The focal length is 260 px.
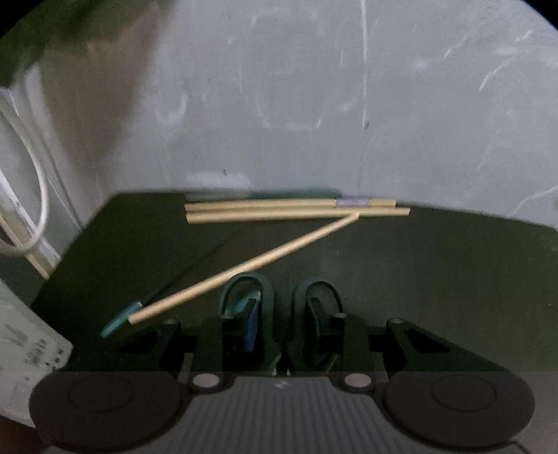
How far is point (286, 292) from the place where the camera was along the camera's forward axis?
0.20m

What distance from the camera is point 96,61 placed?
0.19 m

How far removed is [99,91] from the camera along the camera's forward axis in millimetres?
225

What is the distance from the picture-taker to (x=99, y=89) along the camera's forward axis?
0.734 ft

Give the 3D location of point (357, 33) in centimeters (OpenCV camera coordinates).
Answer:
(6.1, -16.7, 15.3)

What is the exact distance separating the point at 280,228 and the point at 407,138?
5.98 inches

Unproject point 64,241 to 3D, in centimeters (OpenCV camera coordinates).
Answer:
(-51.5, 0.2, 45.0)

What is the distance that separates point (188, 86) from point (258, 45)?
0.09m

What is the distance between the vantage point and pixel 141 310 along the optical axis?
0.648ft

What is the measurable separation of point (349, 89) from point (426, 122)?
78 mm

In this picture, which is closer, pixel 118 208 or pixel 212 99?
pixel 212 99

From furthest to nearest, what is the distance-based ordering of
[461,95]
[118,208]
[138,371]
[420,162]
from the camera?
[118,208] > [420,162] > [461,95] > [138,371]

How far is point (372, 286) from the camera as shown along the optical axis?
0.20m

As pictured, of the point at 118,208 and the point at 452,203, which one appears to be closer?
the point at 452,203

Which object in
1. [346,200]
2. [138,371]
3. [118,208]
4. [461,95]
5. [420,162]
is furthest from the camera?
[118,208]

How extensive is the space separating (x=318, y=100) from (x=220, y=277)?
0.18 m

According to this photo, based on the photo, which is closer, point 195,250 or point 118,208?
point 195,250

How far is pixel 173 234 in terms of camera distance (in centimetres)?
26.5

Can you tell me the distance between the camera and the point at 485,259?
19.5 centimetres

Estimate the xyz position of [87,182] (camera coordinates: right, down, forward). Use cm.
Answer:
(-34.9, -10.3, 35.9)

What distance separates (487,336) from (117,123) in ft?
1.49

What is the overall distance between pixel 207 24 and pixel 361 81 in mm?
148

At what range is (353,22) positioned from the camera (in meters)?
0.15
